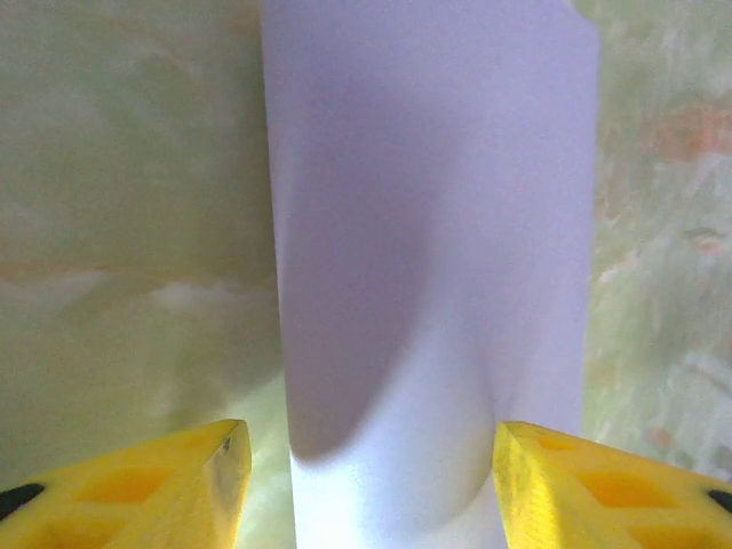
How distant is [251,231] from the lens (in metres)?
0.09

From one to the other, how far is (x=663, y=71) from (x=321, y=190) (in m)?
0.19

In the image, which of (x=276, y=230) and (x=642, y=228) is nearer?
(x=276, y=230)

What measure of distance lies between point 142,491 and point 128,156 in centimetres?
5.6

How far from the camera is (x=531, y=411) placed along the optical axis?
11.4cm

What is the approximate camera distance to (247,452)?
93 mm

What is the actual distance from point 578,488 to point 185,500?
0.06 meters

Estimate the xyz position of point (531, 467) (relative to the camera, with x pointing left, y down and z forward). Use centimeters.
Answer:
(-2.7, 3.2, 7.4)

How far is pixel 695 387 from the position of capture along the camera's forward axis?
31.8cm

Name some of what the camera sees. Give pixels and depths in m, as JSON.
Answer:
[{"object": "little", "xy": [435, 263], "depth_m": 0.094}]

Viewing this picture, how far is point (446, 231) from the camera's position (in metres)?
0.09

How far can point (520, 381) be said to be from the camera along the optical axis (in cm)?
11.1

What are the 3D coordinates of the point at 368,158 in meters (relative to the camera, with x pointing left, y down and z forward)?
(-0.001, -0.022, 0.084)

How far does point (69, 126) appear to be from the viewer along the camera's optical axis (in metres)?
0.07

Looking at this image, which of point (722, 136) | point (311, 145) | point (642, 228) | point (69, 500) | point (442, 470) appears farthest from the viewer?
point (722, 136)

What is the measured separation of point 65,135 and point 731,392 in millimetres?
503

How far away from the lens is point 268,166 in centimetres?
9.2

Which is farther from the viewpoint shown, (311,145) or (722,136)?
(722,136)
